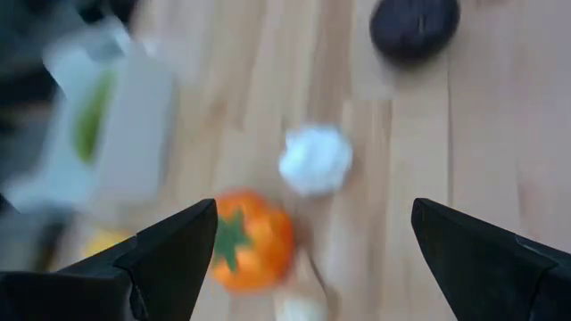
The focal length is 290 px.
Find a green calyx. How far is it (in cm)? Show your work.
Pixel: (233, 237)
Endpoints: (229, 267), (237, 211)
Span in the image = sqrt((237 - 229)^2 + (267 - 211)^2) = 57 px
Real span ≈ 4.0 cm
Distance from the camera = focal length * real span / span in the image = 290 * 4.0 / 57 = 20.4 cm
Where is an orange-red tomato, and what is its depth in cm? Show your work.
Pixel: (252, 255)
Endpoints: (249, 290), (257, 193)
Span in the image = sqrt((257 - 249)^2 + (290 - 193)^2) = 97 px
Real span ≈ 7.2 cm
Distance from the camera = focal length * real span / span in the image = 290 * 7.2 / 97 = 21.5 cm
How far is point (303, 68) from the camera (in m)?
0.30
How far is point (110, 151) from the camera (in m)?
0.27
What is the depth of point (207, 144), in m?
0.33
